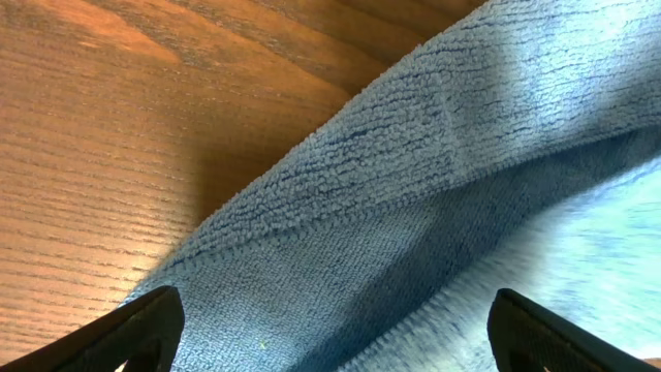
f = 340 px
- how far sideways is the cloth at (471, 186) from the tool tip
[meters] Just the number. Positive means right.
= 0.056
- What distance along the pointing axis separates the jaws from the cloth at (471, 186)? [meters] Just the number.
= 0.051
